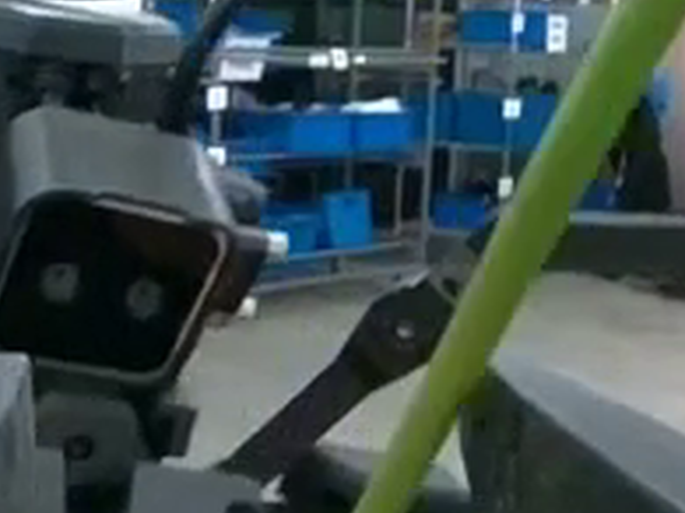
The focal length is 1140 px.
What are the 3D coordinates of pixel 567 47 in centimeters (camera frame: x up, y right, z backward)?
(120.5, 125.0, -675.6)

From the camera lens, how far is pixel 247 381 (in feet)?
14.90

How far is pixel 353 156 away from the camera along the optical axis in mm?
5926

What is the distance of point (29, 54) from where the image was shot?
0.893 ft

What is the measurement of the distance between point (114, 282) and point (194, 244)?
0.02 meters

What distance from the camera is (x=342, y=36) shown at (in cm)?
599.1

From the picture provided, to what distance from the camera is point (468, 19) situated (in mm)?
6467

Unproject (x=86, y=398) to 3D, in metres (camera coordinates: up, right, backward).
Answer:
(-0.031, -0.056, -0.241)

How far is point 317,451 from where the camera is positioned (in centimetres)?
26.7

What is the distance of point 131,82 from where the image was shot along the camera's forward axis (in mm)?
283

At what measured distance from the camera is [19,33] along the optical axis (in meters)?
0.27

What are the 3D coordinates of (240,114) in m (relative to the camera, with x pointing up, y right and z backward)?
(0.689, -0.507, -5.474)

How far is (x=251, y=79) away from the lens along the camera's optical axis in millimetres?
5557
